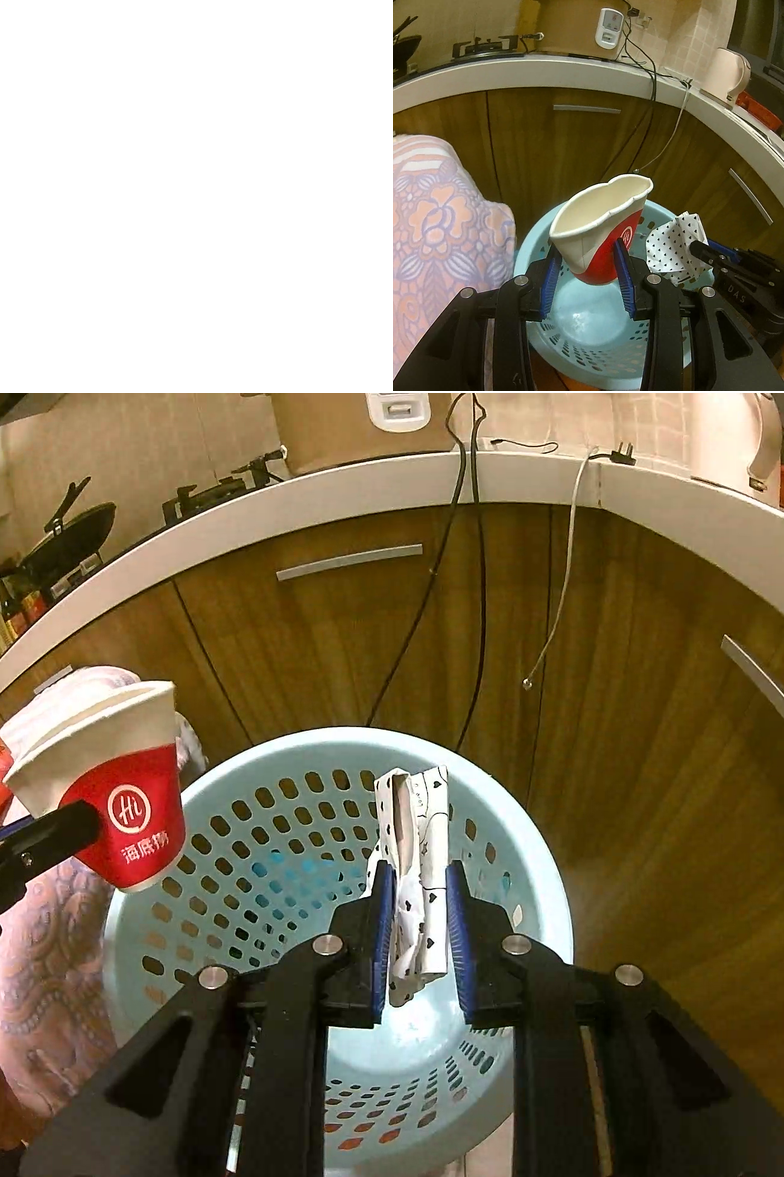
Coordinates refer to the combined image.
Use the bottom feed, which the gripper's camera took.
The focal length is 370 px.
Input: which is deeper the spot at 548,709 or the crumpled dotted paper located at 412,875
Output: spot at 548,709
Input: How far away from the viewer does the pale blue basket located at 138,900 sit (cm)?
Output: 20.1
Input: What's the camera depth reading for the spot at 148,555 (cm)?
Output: 27.4
